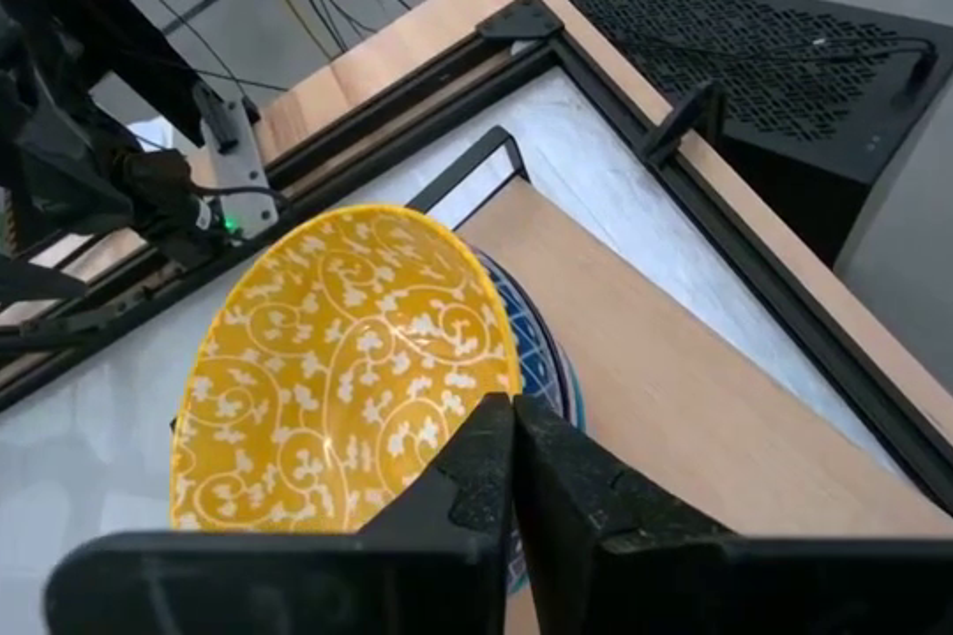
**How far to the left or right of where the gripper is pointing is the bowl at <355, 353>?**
Left by 4cm.

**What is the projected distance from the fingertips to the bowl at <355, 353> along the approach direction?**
8cm.

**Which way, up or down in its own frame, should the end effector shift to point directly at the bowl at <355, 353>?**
Down.

